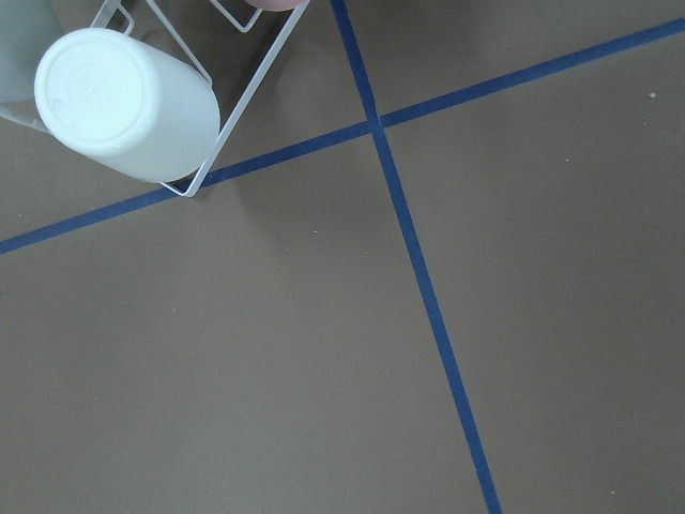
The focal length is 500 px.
What's the camera's distance to the spot at pixel (x=225, y=352)?
A: 0.597 metres B: 0.257 metres C: 0.391 metres
=> C
Work out how far the spot at pixel (x=2, y=498) is from the camera's viewpoint.
A: 0.223 metres B: 0.410 metres C: 0.066 metres D: 0.122 metres
=> B
I'm wondering how far the spot at pixel (x=15, y=437) is from the spot at pixel (x=545, y=53).
A: 0.907 metres B: 1.599 metres C: 0.514 metres
=> C
Let me know the depth of the spot at pixel (x=15, y=437).
A: 0.822 metres B: 0.407 metres
=> B
Taking 0.2 metres as the threshold, is the spot at pixel (x=201, y=453) beyond it from the camera?
A: No B: Yes
=> B
How far does the camera sit from the spot at pixel (x=153, y=224)?
A: 0.391 metres B: 0.198 metres
=> A
More than 0.5 metres between the camera and the spot at pixel (x=545, y=53)?
A: No B: Yes
=> A
